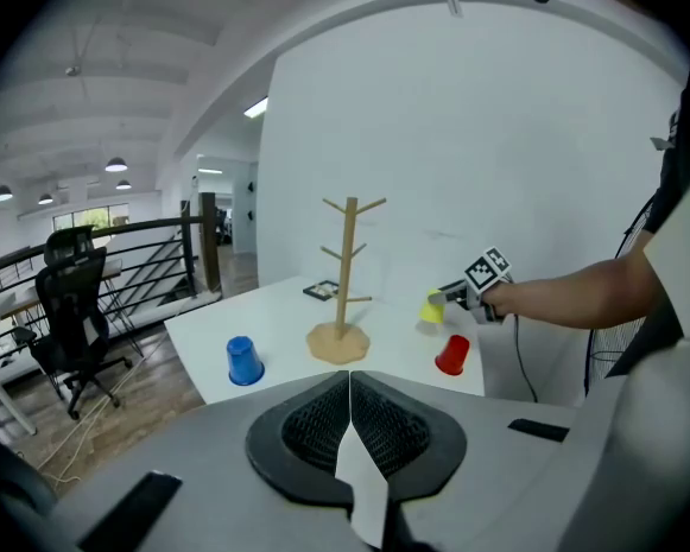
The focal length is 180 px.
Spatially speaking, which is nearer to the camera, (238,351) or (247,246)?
(238,351)

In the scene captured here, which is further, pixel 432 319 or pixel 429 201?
pixel 429 201

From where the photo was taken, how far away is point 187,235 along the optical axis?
5.284 feet

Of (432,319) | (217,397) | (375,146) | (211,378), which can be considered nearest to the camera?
(217,397)

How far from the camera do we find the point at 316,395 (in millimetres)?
77

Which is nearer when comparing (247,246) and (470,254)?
(470,254)

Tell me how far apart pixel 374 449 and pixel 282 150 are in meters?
1.105

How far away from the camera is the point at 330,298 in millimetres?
678

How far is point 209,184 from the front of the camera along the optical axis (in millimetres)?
3437

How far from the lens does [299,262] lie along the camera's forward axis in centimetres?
89.5

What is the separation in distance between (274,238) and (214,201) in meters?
1.387

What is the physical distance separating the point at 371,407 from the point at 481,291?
36.1 centimetres

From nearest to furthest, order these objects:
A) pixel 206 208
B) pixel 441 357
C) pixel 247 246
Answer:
pixel 441 357 < pixel 206 208 < pixel 247 246

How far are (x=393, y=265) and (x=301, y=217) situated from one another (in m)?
0.492

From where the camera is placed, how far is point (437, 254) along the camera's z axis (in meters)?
0.548

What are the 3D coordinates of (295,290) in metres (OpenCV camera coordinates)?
(-0.204, 0.058, 0.719)

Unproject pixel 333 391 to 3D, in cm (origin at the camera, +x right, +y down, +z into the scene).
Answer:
(-0.7, 6.3, 8.8)

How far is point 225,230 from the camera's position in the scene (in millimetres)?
4387

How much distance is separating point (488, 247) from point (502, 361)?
1.332ft

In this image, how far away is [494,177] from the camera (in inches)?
15.76

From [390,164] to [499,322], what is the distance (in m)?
0.577

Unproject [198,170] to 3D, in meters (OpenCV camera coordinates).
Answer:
(-3.169, -2.343, 2.984)

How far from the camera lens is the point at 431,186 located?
0.509 meters
